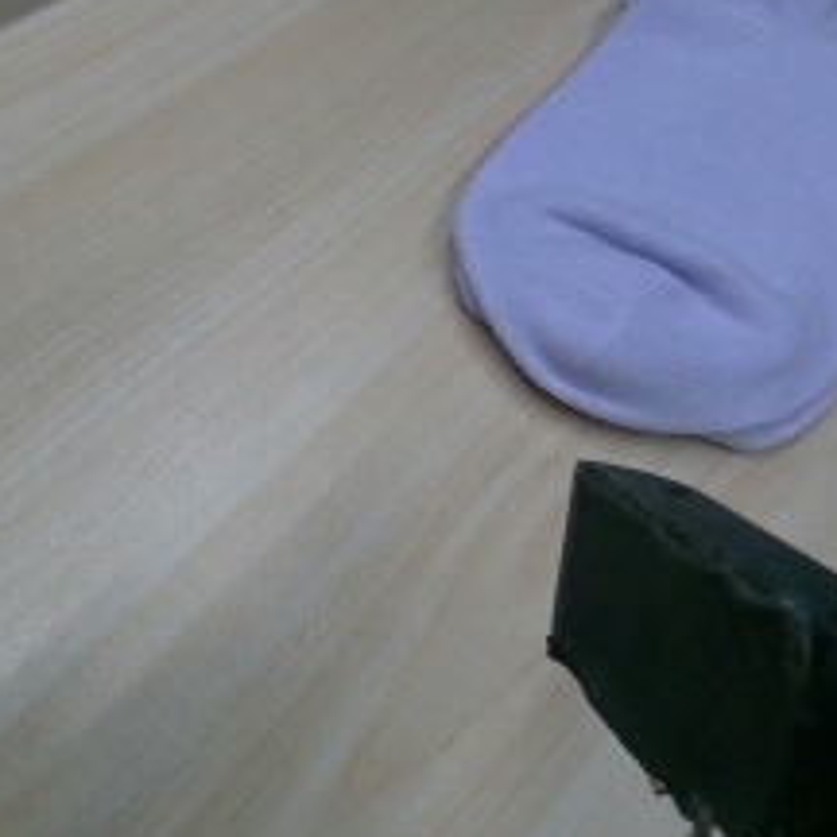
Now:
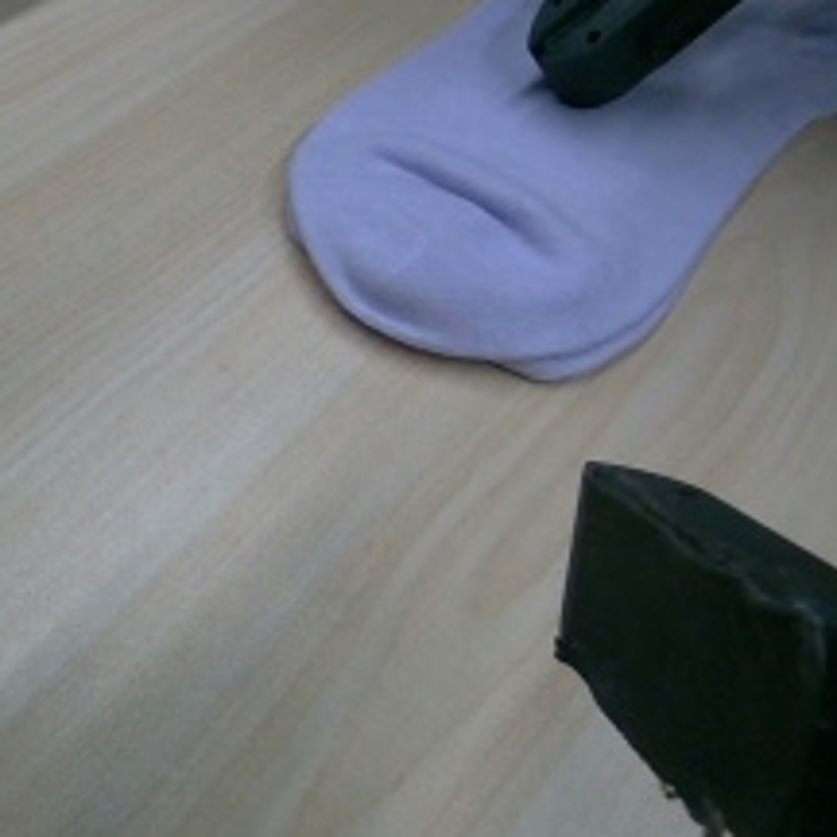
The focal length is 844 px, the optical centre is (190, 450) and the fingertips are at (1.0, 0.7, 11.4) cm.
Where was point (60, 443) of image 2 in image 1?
[119, 403]
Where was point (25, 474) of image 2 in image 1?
[85, 431]
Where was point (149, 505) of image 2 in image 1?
[206, 465]
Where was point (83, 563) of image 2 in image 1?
[141, 519]
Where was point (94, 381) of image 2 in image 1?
[153, 344]
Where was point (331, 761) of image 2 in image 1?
[382, 718]
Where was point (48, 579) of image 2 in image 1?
[110, 531]
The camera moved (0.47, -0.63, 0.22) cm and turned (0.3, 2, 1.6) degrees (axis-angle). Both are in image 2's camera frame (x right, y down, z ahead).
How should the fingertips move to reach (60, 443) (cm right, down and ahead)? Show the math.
In image 1: (119, 403)
Lens distortion: small
Without the rotation = (119, 403) rotated by (-0.3, -2, -1.6) degrees = (88, 410)
Parallax in y = 410 - 443 = -33 px
Pixels from centre = 410 - 450 = -40 px
Depth = (focal length * move down - pixels from centre * move ahead) / parallax = (844 * (-0.63) - (-40) * 0.22) / (-33) = (-531.72 - (-8.8)) / (-33) = -522.92 / (-33) = 15.8 cm
Right of the camera = (x - centre x) * depth / focal length = (60 - 190) * 15.8 / 844 = -2.4 cm
Down from the camera = (y - centre y) * depth / focal length = (443 - 450) * 15.8 / 844 = -0.1 cm
Offset = (right, down, depth) - fingertips = (-2.4, -0.1, 15.8) - (1.0, 0.7, 11.4) = (-3.4, -0.8, 4.4) cm
Is that point where the fingertips would close? no
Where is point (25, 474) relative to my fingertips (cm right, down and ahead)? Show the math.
In image 1: (85, 431)
Lens distortion: small
Without the rotation = (85, 431) rotated by (-0.3, -2, -1.6) degrees = (55, 439)
Parallax in y = 439 - 474 = -35 px
Pixels from centre = 439 - 450 = -11 px
Depth = (focal length * move down - pixels from centre * move ahead) / parallax = (844 * (-0.63) - (-11) * 0.22) / (-35) = (-531.72 - (-2.42)) / (-35) = -529.3 / (-35) = 15.1 cm
Right of the camera = (x - centre x) * depth / focal length = (25 - 190) * 15.1 / 844 = -3.0 cm
Down from the camera = (y - centre y) * depth / focal length = (474 - 450) * 15.1 / 844 = 0.4 cm
Offset = (right, down, depth) - fingertips = (-3.0, 0.4, 15.1) - (1.0, 0.7, 11.4) = (-4.0, -0.3, 3.7) cm
Is that point where the fingertips would close? no
